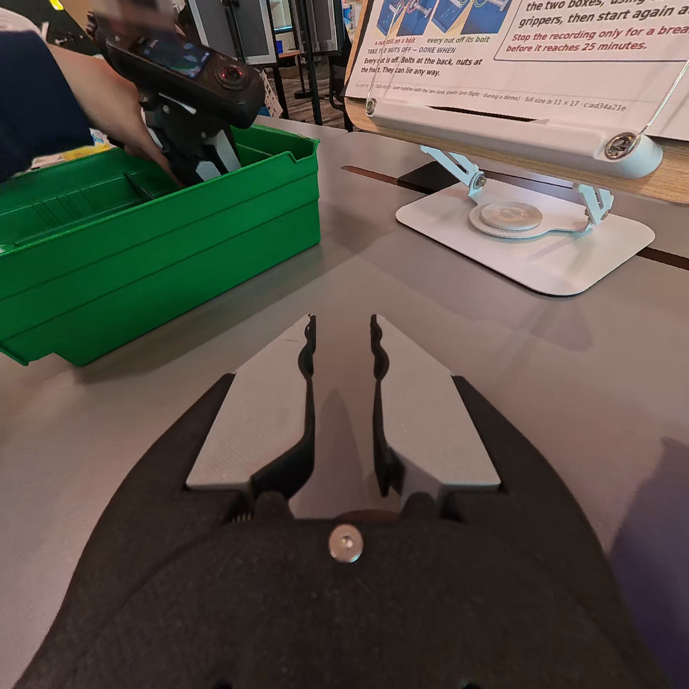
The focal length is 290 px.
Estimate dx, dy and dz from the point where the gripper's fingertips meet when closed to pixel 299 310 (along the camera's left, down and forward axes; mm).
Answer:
(41, -17, 116)

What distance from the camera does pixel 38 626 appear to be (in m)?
0.137

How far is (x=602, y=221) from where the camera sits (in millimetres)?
306

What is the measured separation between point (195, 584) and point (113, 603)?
0.014 metres

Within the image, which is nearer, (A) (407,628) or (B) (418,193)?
(A) (407,628)

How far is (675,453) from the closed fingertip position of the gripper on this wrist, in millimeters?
196

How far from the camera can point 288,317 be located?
26.4 centimetres

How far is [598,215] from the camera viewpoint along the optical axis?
0.272 m

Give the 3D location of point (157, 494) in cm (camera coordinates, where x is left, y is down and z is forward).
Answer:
(3.9, 3.1, 6.1)

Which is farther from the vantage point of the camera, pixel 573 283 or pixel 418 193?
pixel 418 193

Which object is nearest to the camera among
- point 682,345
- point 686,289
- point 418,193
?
point 682,345

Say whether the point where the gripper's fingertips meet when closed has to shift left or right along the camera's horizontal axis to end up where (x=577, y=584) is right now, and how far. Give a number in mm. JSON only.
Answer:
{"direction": "right", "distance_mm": 39}

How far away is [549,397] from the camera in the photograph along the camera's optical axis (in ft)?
0.614

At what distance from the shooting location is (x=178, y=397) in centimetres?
21.7

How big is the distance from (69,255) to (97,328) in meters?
0.064

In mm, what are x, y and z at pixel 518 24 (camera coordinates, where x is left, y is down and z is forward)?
(-109, -202, 182)

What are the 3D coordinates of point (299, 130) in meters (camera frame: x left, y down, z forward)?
(0.110, -0.522, 0.705)

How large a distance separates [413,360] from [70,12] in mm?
1769

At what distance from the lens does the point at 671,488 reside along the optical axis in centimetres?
14.7

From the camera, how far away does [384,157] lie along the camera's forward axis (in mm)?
523

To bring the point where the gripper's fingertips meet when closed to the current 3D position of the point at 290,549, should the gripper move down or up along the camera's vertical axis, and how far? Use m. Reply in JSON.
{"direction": "down", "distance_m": 0.049}

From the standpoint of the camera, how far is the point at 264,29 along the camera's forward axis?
0.955 metres

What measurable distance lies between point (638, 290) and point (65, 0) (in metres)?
1.803

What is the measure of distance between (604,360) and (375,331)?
183 millimetres

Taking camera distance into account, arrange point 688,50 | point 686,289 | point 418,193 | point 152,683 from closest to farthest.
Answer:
point 152,683
point 688,50
point 686,289
point 418,193

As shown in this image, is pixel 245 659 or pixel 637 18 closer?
pixel 245 659

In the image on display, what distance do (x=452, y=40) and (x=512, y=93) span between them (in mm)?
73
